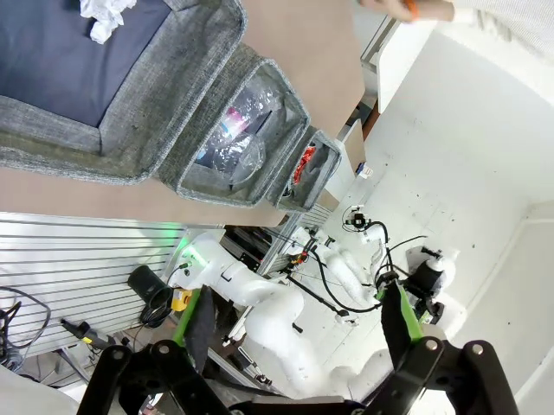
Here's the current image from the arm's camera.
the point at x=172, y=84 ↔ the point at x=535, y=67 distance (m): 2.16
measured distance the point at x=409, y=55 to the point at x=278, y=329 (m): 1.44
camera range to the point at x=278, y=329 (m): 0.80
